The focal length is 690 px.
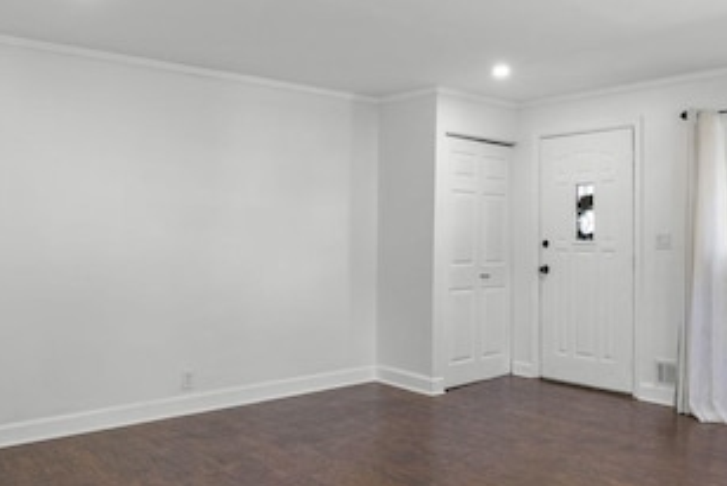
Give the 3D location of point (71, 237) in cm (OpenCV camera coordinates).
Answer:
(-187, -4, 512)

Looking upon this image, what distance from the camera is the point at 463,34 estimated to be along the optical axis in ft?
14.0

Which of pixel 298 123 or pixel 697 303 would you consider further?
pixel 298 123

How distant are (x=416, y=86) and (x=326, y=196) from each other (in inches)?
49.1

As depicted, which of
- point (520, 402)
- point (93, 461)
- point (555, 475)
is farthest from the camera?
point (520, 402)

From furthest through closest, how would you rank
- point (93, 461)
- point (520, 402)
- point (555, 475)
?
point (520, 402)
point (93, 461)
point (555, 475)

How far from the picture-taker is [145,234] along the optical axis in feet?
17.7

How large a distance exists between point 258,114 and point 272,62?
0.66 m

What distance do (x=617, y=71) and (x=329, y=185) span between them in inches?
104

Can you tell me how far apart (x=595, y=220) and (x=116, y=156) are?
3.70m

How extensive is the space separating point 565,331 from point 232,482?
10.5ft

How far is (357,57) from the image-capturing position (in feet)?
16.3

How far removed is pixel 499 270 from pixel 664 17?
3.09 metres

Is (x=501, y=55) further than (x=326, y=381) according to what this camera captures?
No

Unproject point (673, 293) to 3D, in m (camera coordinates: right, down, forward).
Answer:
(2.44, 0.40, 5.10)

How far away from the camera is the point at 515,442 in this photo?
14.4 ft

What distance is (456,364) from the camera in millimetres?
5986

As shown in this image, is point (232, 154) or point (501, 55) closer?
point (501, 55)

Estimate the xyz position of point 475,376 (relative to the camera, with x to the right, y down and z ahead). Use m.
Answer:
(1.03, 1.20, 6.14)

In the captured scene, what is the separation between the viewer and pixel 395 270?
20.3 feet

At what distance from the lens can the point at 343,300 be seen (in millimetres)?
6275

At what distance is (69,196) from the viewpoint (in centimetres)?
511

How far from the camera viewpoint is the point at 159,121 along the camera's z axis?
17.8 feet
